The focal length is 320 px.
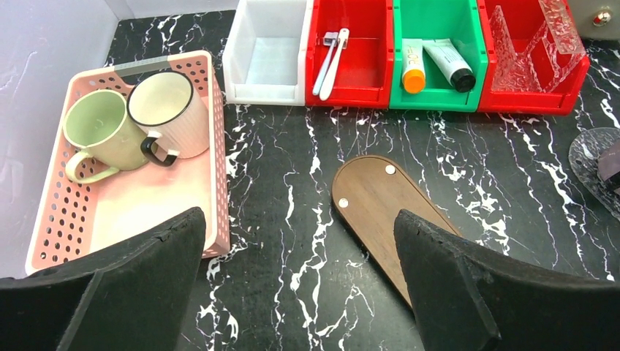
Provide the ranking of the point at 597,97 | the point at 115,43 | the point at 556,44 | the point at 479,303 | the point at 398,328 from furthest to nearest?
the point at 115,43, the point at 597,97, the point at 556,44, the point at 398,328, the point at 479,303

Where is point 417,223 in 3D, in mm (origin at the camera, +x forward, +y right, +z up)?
(121, 43, -17)

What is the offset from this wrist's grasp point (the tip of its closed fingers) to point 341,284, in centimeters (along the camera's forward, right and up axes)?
(22.8, 4.7, -10.9)

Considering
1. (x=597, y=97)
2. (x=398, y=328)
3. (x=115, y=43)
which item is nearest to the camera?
(x=398, y=328)

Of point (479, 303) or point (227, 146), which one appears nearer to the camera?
point (479, 303)

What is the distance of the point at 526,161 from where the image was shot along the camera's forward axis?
0.426 metres

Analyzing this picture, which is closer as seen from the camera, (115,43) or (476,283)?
(476,283)

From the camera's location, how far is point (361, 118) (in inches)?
18.85

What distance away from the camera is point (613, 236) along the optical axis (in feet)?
1.229

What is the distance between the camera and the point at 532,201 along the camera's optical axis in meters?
0.401

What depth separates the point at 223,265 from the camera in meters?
0.401

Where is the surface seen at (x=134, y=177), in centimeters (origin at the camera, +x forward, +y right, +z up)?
(46.3, -25.0, 0.2)

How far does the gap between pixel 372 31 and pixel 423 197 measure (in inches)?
12.18

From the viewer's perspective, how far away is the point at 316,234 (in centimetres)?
40.7

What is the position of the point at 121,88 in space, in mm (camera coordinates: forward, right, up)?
(477, -279, 138)

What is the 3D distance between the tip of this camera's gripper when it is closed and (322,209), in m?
0.274

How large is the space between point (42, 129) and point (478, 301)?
57.7 centimetres

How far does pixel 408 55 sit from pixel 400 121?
9.5 cm

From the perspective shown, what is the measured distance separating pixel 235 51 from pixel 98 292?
0.460 m

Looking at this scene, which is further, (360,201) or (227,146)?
(227,146)

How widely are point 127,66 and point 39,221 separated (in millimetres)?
237

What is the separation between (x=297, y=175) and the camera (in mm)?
446

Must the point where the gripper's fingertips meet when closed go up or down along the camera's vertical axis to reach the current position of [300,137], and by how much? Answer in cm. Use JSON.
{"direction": "up", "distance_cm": 7.8}

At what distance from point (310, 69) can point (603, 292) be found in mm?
431

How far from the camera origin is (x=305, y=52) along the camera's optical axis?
439mm

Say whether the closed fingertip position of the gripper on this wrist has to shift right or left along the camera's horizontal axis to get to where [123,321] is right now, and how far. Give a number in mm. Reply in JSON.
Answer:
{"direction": "left", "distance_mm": 45}

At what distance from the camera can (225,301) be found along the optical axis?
38.1 centimetres
